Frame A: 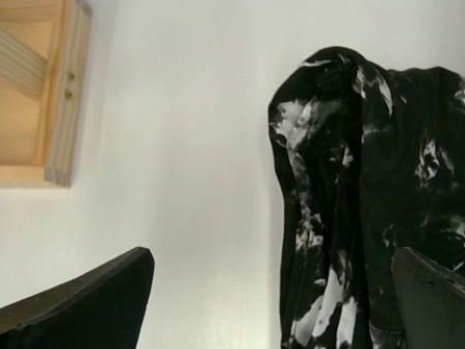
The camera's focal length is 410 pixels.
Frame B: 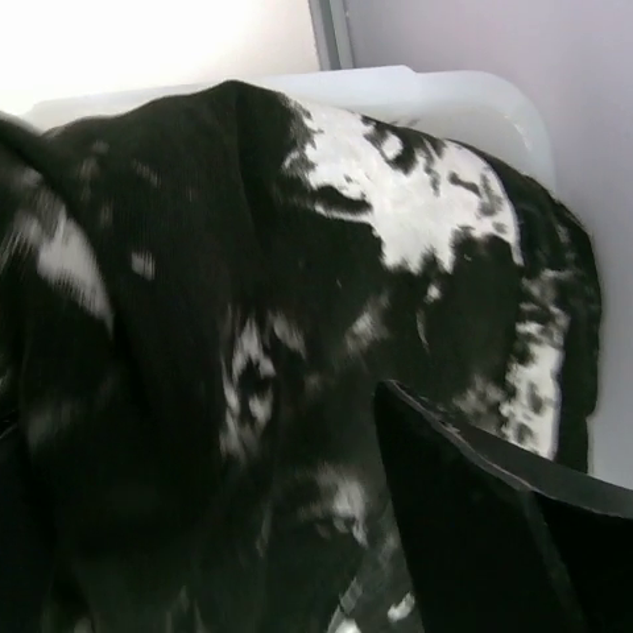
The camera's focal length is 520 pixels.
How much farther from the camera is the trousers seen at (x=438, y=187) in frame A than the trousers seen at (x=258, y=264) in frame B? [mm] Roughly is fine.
171

